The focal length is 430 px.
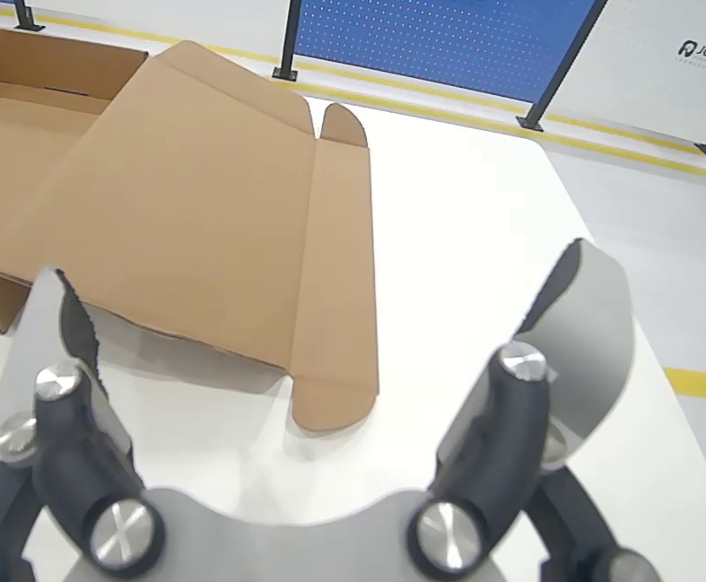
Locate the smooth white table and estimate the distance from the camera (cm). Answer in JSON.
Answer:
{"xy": [483, 292], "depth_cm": 41.3}

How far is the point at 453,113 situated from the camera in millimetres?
2405

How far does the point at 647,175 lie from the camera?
2.45 meters

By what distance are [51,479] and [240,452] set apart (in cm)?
21.7

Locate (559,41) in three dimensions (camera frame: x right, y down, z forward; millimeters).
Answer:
(1087, -1296, 2226)

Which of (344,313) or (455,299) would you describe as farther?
(455,299)

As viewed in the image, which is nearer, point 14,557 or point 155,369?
point 14,557

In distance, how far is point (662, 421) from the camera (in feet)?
1.23

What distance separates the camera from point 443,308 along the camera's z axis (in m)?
0.39

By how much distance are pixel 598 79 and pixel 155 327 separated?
9.354 ft

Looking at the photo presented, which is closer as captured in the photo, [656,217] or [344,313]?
[344,313]

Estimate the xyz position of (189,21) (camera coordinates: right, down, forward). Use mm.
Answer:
(-875, -1477, 2109)

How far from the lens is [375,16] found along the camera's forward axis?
212.0 centimetres

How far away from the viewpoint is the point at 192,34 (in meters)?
2.17

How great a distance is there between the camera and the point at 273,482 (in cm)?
26.6

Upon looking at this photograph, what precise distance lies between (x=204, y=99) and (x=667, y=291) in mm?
2005

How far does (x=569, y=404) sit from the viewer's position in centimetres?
8.9

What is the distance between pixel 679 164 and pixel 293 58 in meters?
2.36
